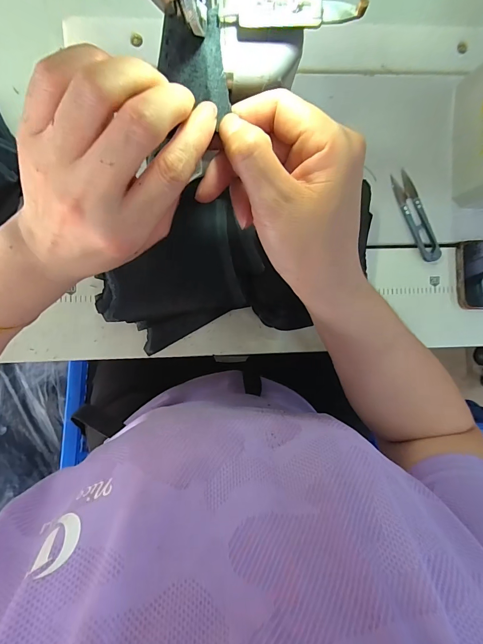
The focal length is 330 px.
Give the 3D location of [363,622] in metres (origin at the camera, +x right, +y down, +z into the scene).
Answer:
(0.053, 0.132, 0.143)

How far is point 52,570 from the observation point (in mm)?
151

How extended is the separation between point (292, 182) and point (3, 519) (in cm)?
24.1

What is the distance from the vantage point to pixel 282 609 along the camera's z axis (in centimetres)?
14.8

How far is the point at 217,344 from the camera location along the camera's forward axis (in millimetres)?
353

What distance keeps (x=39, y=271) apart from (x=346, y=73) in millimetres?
361

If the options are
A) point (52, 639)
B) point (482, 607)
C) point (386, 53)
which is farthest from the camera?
point (386, 53)

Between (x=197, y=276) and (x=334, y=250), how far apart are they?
141mm

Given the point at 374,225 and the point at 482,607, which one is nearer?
the point at 482,607

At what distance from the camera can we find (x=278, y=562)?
163mm

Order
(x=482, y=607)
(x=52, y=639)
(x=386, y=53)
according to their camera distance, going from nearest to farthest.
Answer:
(x=52, y=639), (x=482, y=607), (x=386, y=53)

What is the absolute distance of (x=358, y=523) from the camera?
0.566 feet

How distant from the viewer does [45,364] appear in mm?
690

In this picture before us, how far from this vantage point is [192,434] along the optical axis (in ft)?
0.678

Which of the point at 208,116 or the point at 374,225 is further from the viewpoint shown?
the point at 374,225

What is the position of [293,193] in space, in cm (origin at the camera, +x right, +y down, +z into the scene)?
(2.6, -6.4, 16.3)

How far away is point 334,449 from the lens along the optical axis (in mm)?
207

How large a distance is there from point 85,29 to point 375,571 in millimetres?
502

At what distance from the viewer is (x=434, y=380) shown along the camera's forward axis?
0.269 metres

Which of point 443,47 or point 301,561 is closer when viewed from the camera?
point 301,561

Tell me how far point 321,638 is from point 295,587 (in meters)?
0.020

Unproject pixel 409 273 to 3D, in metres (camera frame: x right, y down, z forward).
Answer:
(0.192, -0.055, 0.372)
